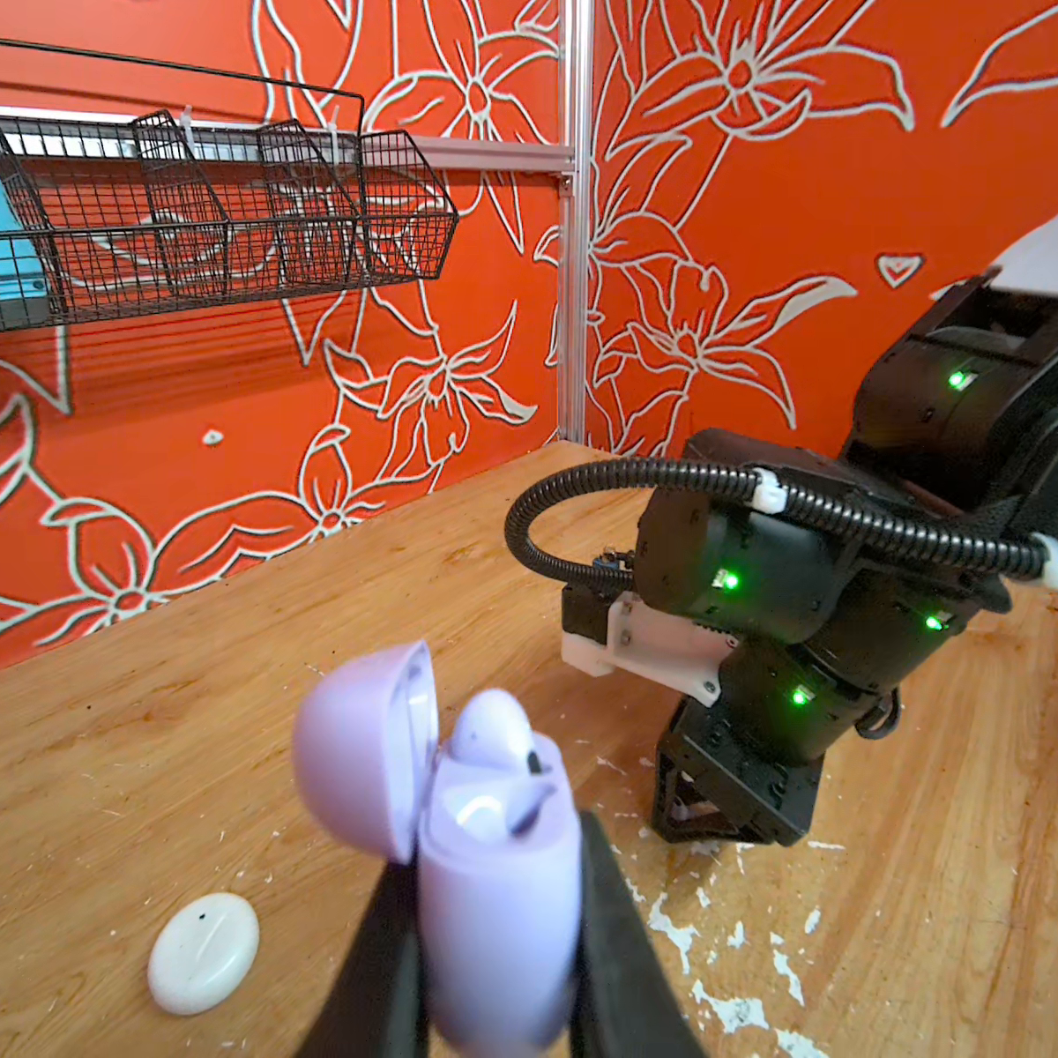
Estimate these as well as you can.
> how wide would u say the earbud is
(in millimeters) Return JSON.
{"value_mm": 11}
> Not the pixel distance, the real one: how far is the lavender charging case at [488, 824] from the earbud at [493, 729] in millimeters? Return JSON.
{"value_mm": 13}
> Tell me how far into the scene the earbud sits, measured from the camera. (in millimeters) Return JSON.
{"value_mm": 83}
